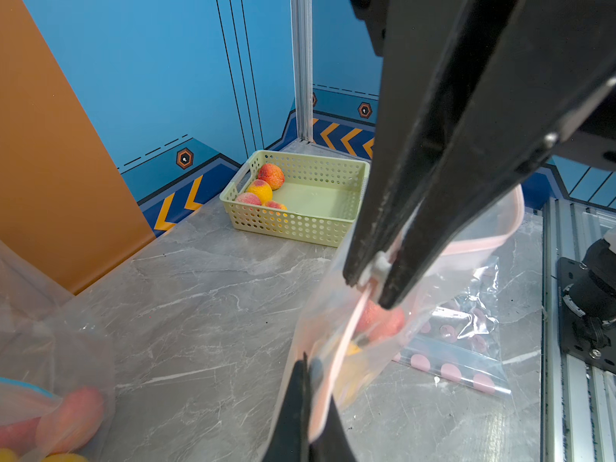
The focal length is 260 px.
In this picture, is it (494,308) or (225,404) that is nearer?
(225,404)

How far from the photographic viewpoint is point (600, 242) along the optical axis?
36.1cm

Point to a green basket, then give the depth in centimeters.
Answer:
(292, 228), 53.4 centimeters

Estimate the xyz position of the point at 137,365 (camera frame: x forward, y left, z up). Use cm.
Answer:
(39.6, 25.6, -19.0)

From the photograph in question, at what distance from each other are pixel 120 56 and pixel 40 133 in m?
0.170

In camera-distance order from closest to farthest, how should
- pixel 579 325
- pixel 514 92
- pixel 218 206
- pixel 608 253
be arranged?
pixel 514 92, pixel 608 253, pixel 579 325, pixel 218 206

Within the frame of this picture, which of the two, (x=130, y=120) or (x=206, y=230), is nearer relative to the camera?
(x=130, y=120)

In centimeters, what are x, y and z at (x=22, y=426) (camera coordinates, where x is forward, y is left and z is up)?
(30.1, 32.5, -20.8)

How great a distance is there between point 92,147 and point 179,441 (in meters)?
0.453

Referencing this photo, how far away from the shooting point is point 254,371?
385mm

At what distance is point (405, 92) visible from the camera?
0.213ft

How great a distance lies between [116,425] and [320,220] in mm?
405

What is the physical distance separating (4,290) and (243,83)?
58.7cm

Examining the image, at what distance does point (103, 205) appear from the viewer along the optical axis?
49.6cm

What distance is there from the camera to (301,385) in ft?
0.262

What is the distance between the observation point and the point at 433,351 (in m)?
0.396

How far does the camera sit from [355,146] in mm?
875

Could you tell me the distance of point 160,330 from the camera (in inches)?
17.05
